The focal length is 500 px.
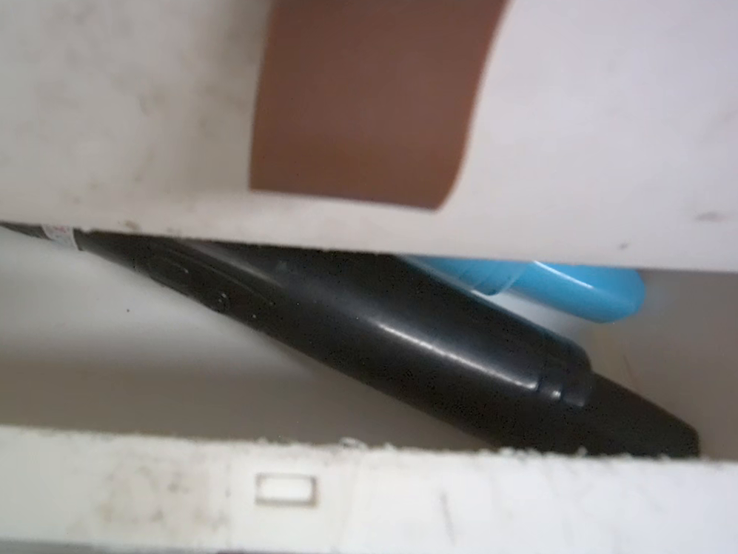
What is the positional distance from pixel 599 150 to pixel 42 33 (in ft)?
0.229

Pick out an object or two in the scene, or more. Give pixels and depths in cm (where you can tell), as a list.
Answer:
- microphone (371,346): 13.6 cm
- drawer (5,489)

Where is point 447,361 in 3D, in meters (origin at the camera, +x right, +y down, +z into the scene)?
(0.019, 0.021, 0.139)

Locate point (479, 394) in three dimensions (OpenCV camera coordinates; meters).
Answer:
(0.027, 0.030, 0.141)

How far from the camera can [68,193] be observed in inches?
2.65

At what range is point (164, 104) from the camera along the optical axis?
0.196 feet

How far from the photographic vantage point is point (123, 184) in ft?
0.221

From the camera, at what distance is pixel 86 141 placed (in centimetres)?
6.2

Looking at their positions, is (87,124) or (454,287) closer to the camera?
(87,124)

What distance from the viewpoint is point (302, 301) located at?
13.2cm

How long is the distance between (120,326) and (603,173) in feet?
0.404

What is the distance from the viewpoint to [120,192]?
6.8cm

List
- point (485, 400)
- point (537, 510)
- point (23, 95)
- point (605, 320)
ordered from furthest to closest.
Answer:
point (605, 320)
point (485, 400)
point (537, 510)
point (23, 95)

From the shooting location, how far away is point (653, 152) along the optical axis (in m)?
0.077

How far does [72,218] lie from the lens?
0.231ft

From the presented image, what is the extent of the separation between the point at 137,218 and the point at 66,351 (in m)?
0.082

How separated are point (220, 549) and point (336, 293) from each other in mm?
77

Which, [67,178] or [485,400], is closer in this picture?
[67,178]
